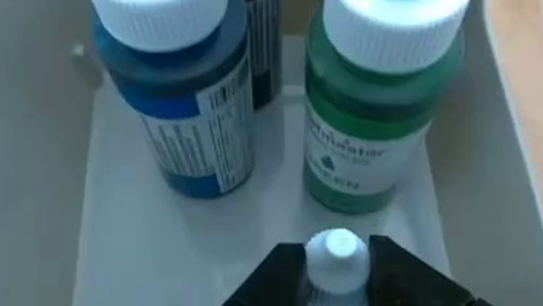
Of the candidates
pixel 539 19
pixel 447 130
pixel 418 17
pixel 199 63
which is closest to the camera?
pixel 418 17

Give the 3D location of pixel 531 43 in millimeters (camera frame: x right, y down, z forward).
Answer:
(109, -46, 204)

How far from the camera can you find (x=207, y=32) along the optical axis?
0.101m

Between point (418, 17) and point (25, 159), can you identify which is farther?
point (25, 159)

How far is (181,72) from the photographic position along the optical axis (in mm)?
106

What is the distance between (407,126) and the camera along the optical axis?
115mm

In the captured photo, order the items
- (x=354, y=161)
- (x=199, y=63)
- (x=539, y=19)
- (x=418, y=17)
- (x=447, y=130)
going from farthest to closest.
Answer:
(x=539, y=19)
(x=447, y=130)
(x=354, y=161)
(x=199, y=63)
(x=418, y=17)

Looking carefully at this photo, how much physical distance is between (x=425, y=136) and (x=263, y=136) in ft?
0.195

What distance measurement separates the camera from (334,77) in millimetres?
106

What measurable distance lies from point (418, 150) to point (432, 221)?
27 millimetres

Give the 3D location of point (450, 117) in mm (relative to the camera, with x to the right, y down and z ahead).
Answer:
(57, -11, 157)

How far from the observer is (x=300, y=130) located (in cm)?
18.7

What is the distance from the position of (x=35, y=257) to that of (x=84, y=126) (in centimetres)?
5.5

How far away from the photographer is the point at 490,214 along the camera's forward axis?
5.22 inches

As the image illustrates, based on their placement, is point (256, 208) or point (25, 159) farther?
point (256, 208)

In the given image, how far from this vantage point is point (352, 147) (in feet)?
0.409

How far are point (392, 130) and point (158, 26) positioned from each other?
0.185 feet

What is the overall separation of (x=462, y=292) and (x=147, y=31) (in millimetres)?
72

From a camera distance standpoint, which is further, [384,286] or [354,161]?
[354,161]

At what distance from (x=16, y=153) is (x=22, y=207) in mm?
15

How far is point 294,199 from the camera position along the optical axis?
0.175 meters

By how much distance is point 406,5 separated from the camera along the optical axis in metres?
0.085

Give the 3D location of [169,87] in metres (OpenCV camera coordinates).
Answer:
(-0.022, -0.014, 0.108)
